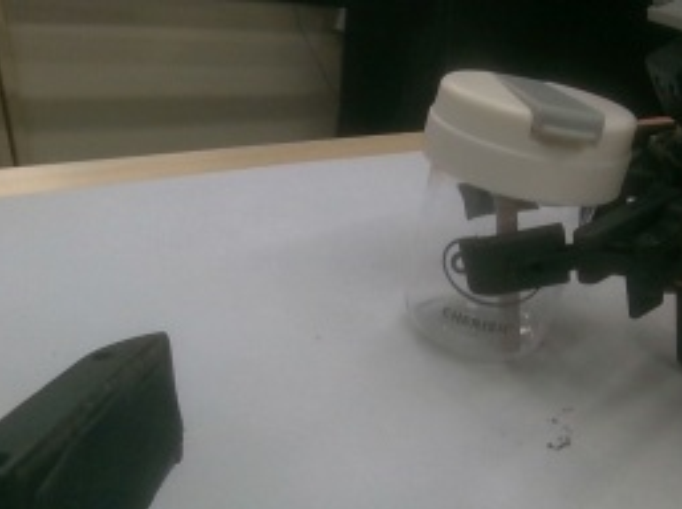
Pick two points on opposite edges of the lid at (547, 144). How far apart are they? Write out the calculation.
Physical span ≈ 7.7 cm
Endpoints: (426, 122), (629, 159)
Span in the image = sqrt((629 - 426)^2 + (159 - 122)^2) = 206 px
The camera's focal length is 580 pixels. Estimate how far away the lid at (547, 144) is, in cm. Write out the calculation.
Depth = focal length * physical span / span in the image = 580 * 7.7 / 206 = 21.7 cm
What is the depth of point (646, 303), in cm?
23.4
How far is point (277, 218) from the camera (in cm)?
36.7
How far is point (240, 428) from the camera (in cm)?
21.3
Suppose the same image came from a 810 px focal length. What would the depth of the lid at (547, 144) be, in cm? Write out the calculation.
Depth = focal length * physical span / span in the image = 810 * 7.7 / 206 = 30.3 cm
